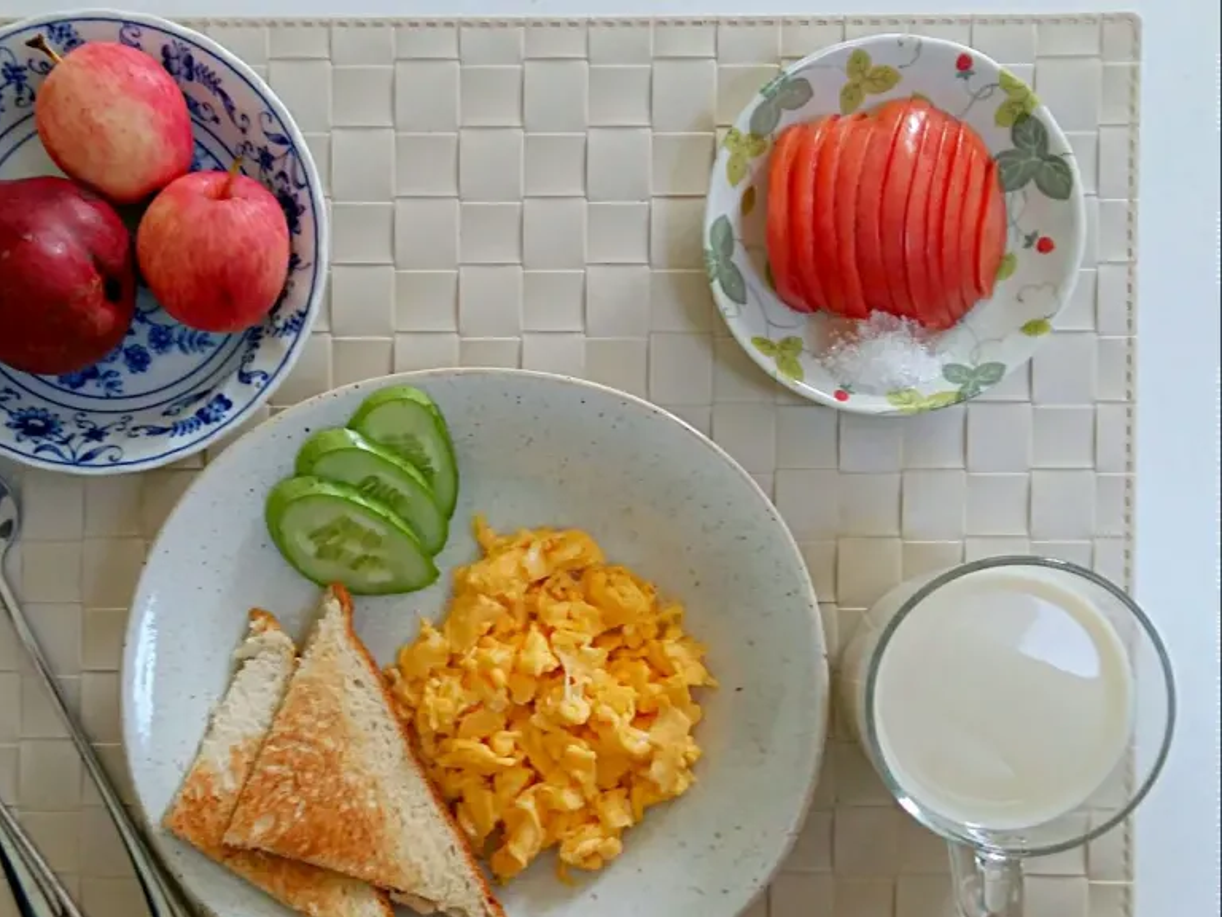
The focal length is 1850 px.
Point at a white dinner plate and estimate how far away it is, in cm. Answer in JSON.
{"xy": [640, 532], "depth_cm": 61.2}
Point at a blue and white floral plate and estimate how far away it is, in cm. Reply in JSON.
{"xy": [155, 352], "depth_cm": 61.3}
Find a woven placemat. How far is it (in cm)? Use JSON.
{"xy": [463, 292], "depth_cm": 61.8}
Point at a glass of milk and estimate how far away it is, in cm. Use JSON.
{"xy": [1009, 715], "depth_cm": 56.1}
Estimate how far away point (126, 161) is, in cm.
58.3
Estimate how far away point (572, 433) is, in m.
0.60
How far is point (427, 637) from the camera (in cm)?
60.2
